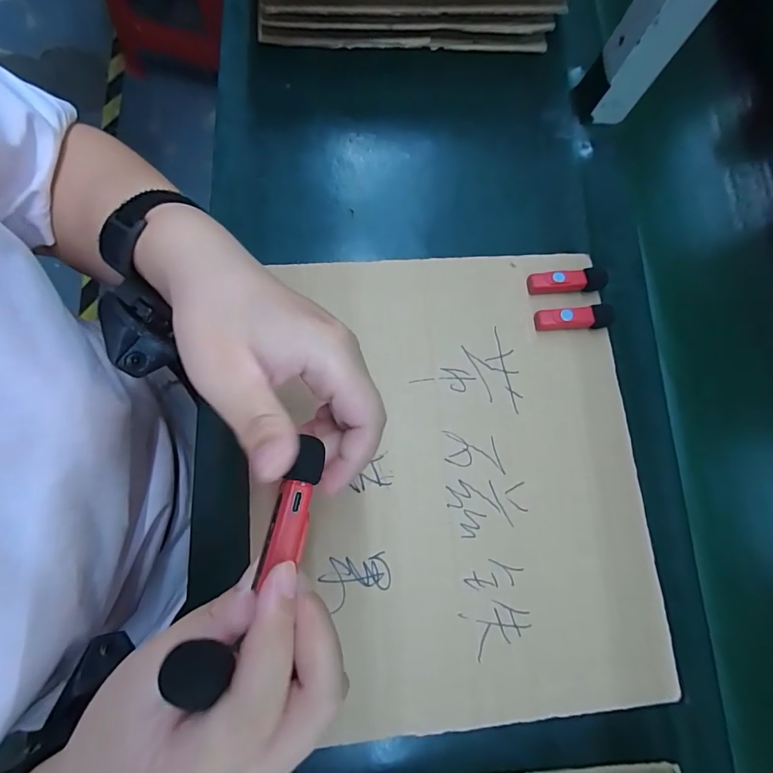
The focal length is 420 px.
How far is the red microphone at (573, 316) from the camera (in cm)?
34.4
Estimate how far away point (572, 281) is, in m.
0.344
